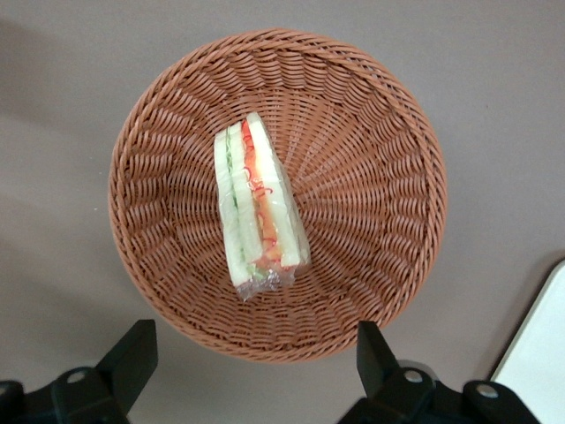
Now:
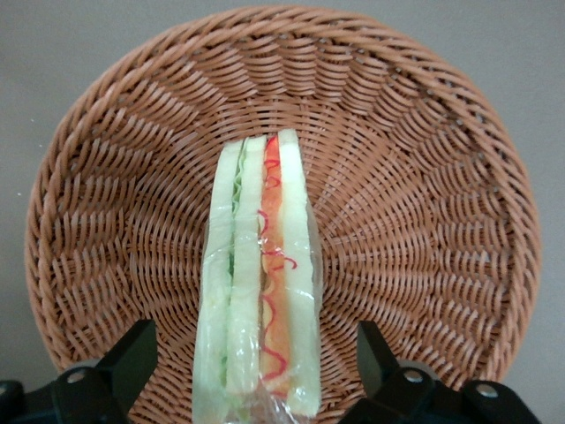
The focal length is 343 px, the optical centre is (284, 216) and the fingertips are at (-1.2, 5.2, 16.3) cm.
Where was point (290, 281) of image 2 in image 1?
[270, 199]
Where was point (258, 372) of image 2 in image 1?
[261, 249]
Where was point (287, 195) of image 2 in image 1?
[259, 153]
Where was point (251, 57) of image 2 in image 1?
[214, 74]
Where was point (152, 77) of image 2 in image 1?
[158, 105]
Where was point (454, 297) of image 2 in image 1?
[402, 195]
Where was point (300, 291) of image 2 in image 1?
[276, 202]
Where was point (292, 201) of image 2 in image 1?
[262, 155]
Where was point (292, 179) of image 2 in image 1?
[260, 143]
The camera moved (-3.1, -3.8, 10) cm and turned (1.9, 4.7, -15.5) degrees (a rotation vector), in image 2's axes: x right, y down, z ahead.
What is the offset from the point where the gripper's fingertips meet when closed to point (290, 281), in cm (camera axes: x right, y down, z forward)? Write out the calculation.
Same point in image 1: (270, 199)
Lens distortion: small
With the camera's turn undone = (270, 199) rotated by (-1.9, -4.7, 15.5) degrees = (246, 203)
Disparity in y = 203 - 281 = -78 px
Pixels from centre = 203 - 216 = -13 px
Depth = (focal length · move down - pixels from centre · move ahead) / disparity = (343 · (-3.8) - (-13) · 10) / (-78) = (-1303.4 - (-130)) / (-78) = -1173.4 / (-78) = 15.0 cm
Right of the camera = (x - centre x) · depth / focal length = (290 - 284) · 15.0 / 343 = 0.3 cm
Down from the camera = (y - centre y) · depth / focal length = (281 - 216) · 15.0 / 343 = 2.8 cm
From the fingertips = (right, down, depth) - fingertips = (0.3, 2.8, 15.0) - (-1.2, 5.2, 16.3) = (1.5, -2.4, -1.3) cm
Between the fingers? no
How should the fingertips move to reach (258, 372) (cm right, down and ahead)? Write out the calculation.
Same point in image 1: (261, 249)
Lens distortion: small
With the camera's turn undone = (261, 249) rotated by (-1.9, -4.7, 15.5) degrees = (223, 249)
Disparity in y = 249 - 372 = -123 px
Pixels from centre = 249 - 216 = 33 px
Depth = (focal length · move down - pixels from centre · move ahead) / disparity = (343 · (-3.8) - 33 · 10) / (-123) = (-1303.4 - 330) / (-123) = -1633.4 / (-123) = 13.3 cm
Right of the camera = (x - centre x) · depth / focal length = (258 - 284) · 13.3 / 343 = -1.0 cm
Down from the camera = (y - centre y) · depth / focal length = (372 - 216) · 13.3 / 343 = 6.0 cm
From the fingertips = (right, down, depth) - fingertips = (-1.0, 6.0, 13.3) - (-1.2, 5.2, 16.3) = (0.2, 0.8, -3.0) cm
Between the fingers? maybe
